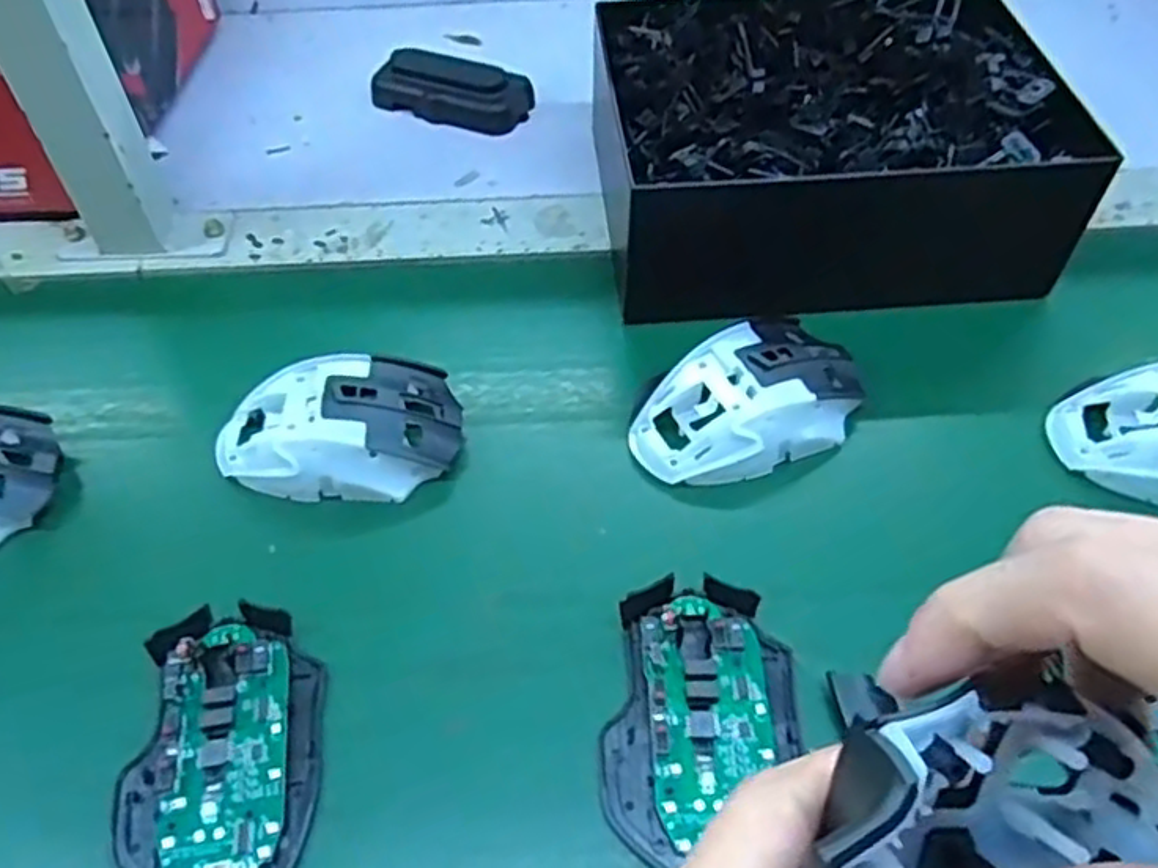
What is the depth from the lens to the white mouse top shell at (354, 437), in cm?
43.0
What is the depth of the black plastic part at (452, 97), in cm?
61.3
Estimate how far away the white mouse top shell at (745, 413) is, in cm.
43.1
